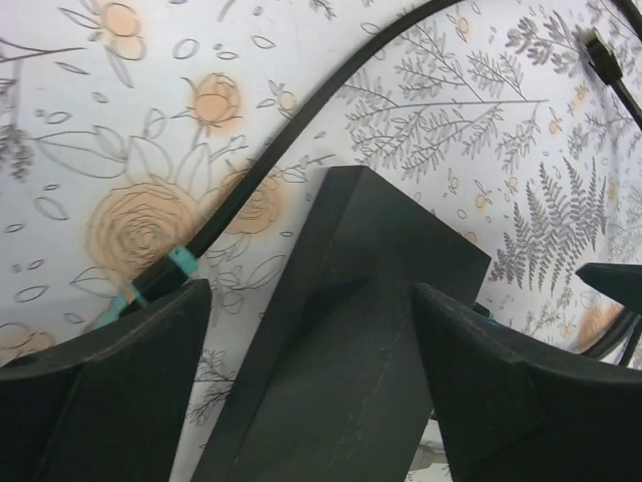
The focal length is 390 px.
how far between the spot at (x=496, y=90) and the spot at (x=193, y=124)
[inches]
7.1 inches

Find the distance between the spot at (x=45, y=197) and the spot at (x=210, y=75). [inches]
2.7 inches

How much distance separates the camera from the spot at (x=399, y=71)? [inches]
7.5 inches

